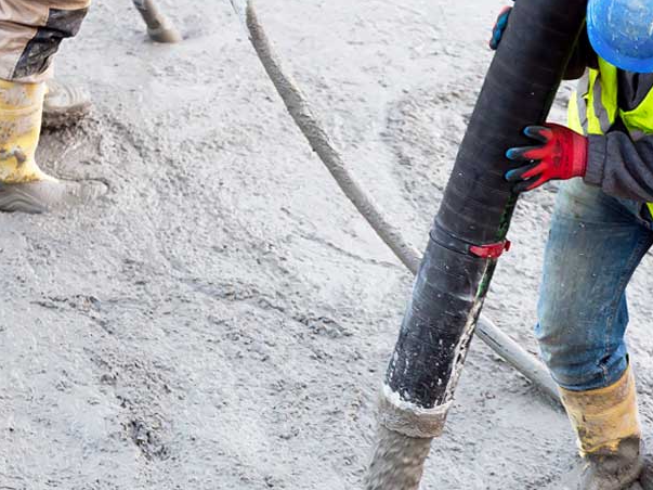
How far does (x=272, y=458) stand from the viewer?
6895 mm

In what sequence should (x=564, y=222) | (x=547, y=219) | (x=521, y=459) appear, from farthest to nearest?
(x=547, y=219)
(x=521, y=459)
(x=564, y=222)

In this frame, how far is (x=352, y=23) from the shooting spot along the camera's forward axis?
9.35 meters

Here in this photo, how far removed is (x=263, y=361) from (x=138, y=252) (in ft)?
2.35

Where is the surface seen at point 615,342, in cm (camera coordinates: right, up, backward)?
(69, -23, -637)

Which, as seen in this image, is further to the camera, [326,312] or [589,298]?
[326,312]

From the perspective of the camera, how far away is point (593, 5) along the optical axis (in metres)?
4.71

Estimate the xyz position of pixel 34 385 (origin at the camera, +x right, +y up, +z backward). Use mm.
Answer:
(-771, -370, -7122)

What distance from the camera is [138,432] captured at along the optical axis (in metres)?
6.97

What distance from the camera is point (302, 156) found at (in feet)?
27.9

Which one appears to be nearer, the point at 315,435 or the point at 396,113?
the point at 315,435

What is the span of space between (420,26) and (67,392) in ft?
8.99

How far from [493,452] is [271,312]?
2.87 feet

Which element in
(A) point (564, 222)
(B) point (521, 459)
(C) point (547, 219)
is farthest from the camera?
(C) point (547, 219)

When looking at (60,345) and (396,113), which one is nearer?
(60,345)

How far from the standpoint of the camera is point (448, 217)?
5233 millimetres

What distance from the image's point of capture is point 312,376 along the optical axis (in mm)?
7306

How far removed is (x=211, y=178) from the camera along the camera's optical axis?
27.3 ft

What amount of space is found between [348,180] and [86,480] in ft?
3.40

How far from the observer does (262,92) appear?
8.86 metres

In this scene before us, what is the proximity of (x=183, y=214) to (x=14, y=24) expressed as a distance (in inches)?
34.4

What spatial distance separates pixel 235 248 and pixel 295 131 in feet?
2.71

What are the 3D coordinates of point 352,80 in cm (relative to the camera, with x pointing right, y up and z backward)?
(9, 55, -897)
